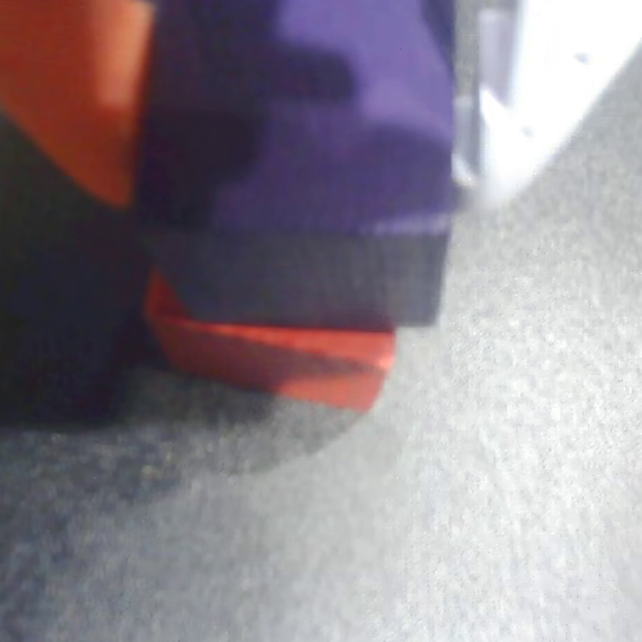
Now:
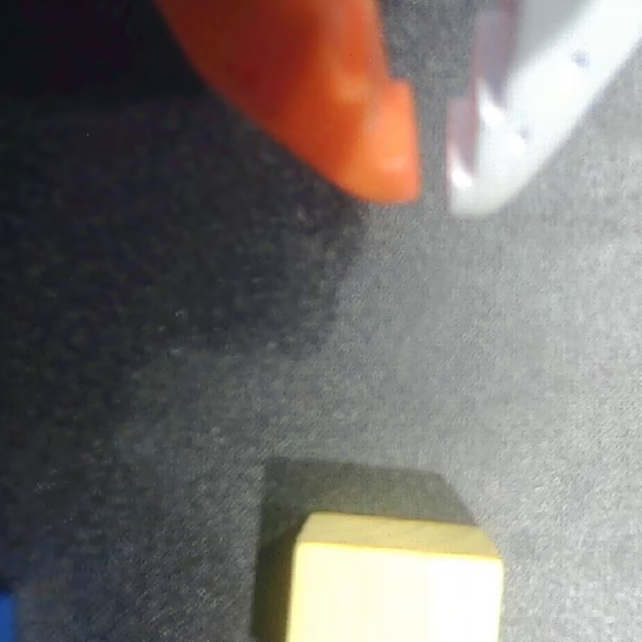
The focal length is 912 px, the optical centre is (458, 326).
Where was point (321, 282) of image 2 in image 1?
out of view
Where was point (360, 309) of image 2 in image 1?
out of view
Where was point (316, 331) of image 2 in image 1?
out of view
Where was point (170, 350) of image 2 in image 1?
out of view
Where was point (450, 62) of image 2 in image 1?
out of view
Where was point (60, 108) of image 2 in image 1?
out of view
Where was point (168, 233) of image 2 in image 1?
out of view
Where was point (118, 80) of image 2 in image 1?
out of view
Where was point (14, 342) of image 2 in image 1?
out of view
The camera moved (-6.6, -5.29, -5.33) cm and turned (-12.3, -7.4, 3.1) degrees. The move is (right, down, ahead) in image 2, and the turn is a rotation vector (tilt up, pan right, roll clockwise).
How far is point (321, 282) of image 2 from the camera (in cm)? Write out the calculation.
In image 1: out of view, so can't triangulate
Depth by eye ~ 14.5 cm
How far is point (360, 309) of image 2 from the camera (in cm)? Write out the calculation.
In image 1: out of view, so can't triangulate
Depth by eye ~ 14.5 cm
